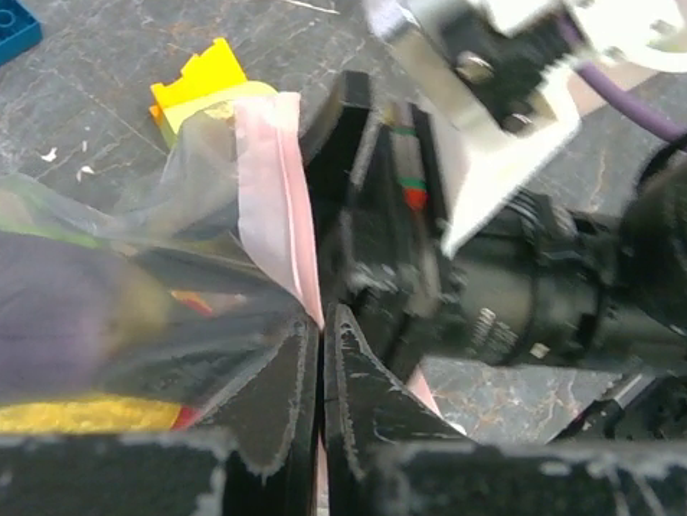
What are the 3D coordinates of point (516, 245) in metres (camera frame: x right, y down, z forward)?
(0.054, -0.004, 0.197)

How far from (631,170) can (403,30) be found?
0.501 m

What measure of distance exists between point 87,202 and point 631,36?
1.165 feet

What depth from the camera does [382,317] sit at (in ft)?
0.532

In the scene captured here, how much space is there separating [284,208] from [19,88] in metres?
0.342

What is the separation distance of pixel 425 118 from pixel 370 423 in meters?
0.124

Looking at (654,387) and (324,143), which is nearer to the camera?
(324,143)

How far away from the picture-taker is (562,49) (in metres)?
0.127

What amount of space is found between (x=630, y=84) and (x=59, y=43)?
40.5 cm

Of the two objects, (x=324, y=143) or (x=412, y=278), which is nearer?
(x=412, y=278)

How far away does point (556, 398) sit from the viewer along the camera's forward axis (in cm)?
47.0

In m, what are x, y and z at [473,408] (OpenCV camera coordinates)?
(0.091, 0.106, 0.445)

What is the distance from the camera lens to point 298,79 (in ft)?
1.564

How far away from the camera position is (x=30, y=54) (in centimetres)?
41.5

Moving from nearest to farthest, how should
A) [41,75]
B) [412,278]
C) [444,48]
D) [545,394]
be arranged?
[444,48], [412,278], [41,75], [545,394]

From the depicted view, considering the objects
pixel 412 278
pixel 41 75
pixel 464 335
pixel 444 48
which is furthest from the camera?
pixel 41 75

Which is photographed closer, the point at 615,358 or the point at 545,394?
the point at 615,358

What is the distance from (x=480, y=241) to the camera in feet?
0.636

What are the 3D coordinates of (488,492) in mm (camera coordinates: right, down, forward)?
(7, 12, 32)

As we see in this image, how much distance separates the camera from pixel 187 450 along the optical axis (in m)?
0.034

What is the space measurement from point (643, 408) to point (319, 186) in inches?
15.36

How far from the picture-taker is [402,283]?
0.154 metres

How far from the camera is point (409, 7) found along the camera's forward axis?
0.126 meters
